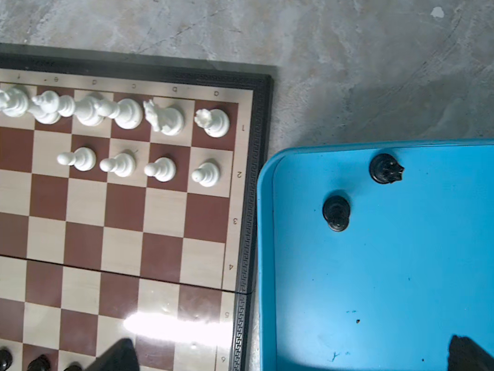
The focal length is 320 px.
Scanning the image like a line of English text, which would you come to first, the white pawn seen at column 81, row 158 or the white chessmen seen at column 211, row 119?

the white pawn

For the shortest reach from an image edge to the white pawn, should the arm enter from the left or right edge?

left

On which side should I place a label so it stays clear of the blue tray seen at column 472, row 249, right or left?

left

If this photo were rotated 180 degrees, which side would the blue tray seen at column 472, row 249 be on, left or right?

left

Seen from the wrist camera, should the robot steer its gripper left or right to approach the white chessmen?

left

